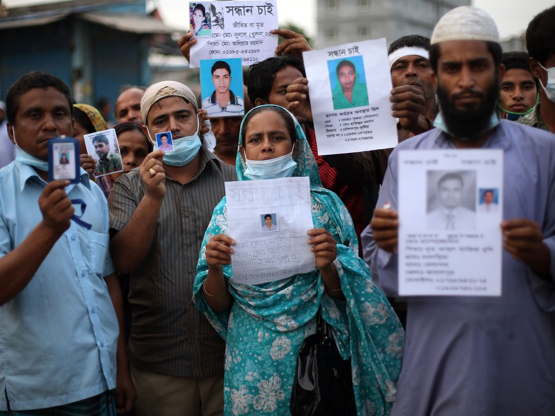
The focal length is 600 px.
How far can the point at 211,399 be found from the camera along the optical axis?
3822mm

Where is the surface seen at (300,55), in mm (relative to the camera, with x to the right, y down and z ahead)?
(175, -1135, 4446)

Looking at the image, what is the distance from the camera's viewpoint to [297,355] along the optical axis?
3.22 m

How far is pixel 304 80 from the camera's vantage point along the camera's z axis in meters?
3.63

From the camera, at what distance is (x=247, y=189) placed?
3.14m

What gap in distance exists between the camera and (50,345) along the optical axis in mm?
3000

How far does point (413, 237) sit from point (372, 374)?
123cm

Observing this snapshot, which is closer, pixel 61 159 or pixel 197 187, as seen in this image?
pixel 61 159

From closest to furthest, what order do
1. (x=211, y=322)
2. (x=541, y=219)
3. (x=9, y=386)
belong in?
(x=541, y=219) < (x=9, y=386) < (x=211, y=322)

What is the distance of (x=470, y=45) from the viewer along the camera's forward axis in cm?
247

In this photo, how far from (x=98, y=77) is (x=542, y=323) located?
19.6 meters

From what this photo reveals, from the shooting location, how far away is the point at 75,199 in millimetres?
2833

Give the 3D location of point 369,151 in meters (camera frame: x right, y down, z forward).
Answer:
(0.62, -0.38, 4.00)

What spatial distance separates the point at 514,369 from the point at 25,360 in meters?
2.30

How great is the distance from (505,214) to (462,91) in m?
0.54

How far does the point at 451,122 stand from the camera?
2.54m

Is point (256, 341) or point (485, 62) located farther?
point (256, 341)

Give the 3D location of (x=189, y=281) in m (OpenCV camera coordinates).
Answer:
(-0.56, 0.47, 3.78)

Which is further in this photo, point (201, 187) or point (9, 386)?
point (201, 187)

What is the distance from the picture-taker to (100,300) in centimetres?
324

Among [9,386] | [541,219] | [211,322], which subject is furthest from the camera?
[211,322]

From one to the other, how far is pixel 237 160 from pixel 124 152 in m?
1.75

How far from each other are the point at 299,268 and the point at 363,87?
1157 mm
